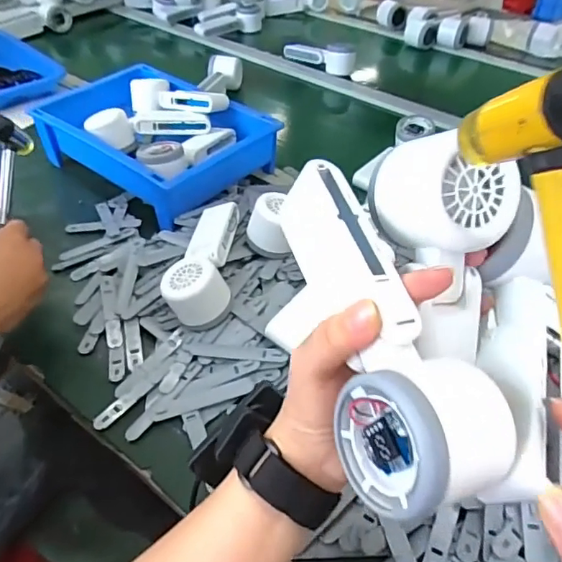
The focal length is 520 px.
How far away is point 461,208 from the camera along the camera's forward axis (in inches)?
9.54

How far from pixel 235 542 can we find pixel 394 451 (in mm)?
114

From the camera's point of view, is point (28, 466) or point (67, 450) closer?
point (28, 466)

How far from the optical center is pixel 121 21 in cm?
141.7

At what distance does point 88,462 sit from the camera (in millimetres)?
742

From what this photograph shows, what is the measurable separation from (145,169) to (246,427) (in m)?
0.429

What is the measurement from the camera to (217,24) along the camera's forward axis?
1271 millimetres

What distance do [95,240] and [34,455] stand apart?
0.264 m

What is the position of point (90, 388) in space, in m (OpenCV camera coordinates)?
(-0.182, 0.103, 0.499)

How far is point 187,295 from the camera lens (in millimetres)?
493

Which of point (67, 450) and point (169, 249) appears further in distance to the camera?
point (67, 450)

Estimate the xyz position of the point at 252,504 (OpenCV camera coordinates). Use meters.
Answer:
(-0.015, 0.117, 0.273)

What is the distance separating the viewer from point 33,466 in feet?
1.911

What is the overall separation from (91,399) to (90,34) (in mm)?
1245

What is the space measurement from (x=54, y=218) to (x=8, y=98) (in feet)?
1.221

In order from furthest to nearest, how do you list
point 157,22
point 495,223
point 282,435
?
point 157,22, point 282,435, point 495,223

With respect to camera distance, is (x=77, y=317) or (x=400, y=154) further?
(x=77, y=317)

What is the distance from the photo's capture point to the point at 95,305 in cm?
56.3

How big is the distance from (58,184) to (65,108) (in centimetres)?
11.0

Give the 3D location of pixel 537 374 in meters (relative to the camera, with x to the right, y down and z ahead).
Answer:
(0.114, 0.042, 0.233)

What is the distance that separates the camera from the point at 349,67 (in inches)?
42.98

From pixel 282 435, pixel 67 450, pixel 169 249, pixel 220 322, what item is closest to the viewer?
pixel 282 435

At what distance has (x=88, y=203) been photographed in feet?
2.433
